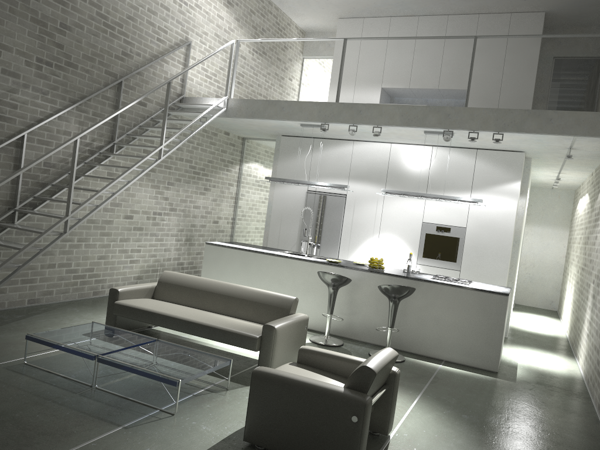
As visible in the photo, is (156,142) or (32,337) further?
(156,142)

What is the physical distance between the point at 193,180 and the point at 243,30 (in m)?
3.25

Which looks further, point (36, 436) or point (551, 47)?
point (551, 47)

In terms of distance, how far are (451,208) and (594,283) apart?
2.33 meters

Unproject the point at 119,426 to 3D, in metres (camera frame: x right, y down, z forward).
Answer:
(-1.25, 1.40, 3.61)

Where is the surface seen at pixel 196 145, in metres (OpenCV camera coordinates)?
(-1.86, -1.43, 9.34)

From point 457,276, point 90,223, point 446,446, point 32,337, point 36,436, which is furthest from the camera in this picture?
point 457,276

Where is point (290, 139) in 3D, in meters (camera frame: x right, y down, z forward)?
(-0.17, -1.57, 9.60)

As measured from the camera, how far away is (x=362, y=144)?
904 centimetres

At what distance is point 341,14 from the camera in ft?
37.1

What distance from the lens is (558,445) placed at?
4300 mm

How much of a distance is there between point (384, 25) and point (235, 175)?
14.9 feet

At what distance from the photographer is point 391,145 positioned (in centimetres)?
883

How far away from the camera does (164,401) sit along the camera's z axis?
13.6ft

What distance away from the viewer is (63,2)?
647 centimetres

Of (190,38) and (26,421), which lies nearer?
(26,421)

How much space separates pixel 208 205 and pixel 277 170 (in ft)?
4.90

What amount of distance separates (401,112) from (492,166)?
1.96 metres

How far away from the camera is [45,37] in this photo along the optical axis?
248 inches

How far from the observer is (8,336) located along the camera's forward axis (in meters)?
5.28

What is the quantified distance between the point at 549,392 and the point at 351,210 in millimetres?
4336

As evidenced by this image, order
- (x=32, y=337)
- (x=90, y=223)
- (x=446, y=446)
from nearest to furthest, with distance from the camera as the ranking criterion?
(x=446, y=446) < (x=32, y=337) < (x=90, y=223)

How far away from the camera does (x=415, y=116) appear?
23.5 ft
